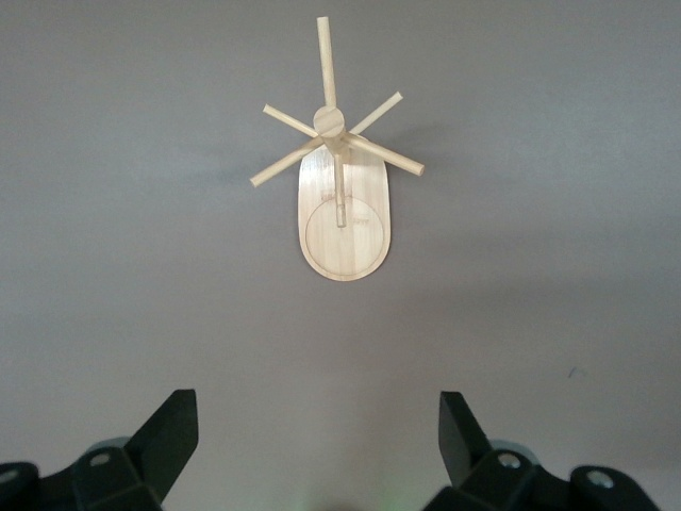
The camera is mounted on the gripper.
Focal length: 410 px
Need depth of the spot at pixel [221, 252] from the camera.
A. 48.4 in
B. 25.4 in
B. 25.4 in
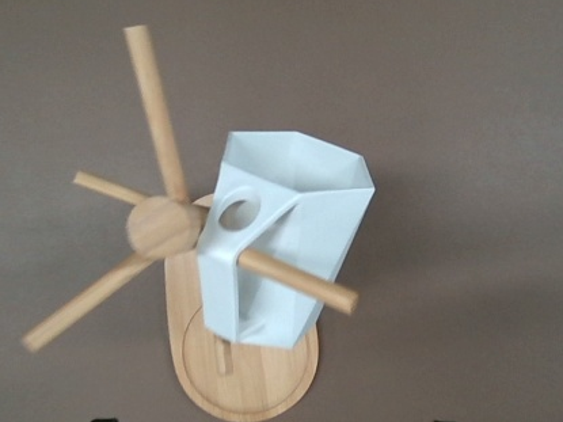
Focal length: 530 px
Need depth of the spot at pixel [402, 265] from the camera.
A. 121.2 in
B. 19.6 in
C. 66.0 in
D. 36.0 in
B. 19.6 in
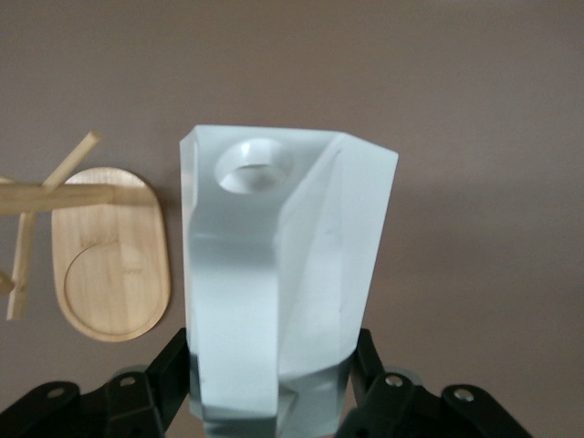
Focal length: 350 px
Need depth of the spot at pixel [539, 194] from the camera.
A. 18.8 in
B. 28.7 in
A. 18.8 in
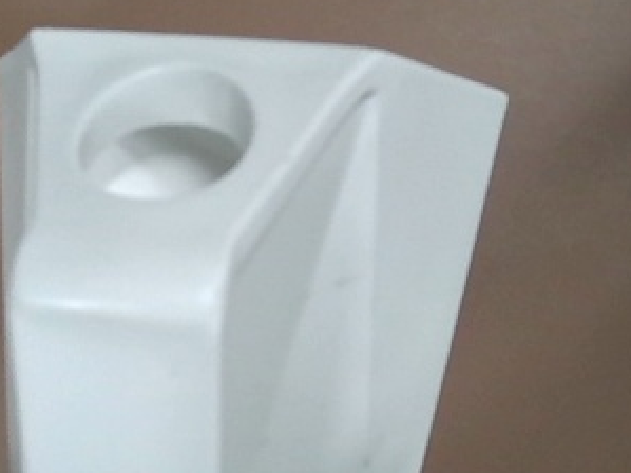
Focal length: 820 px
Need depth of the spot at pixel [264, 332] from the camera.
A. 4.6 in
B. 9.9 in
A. 4.6 in
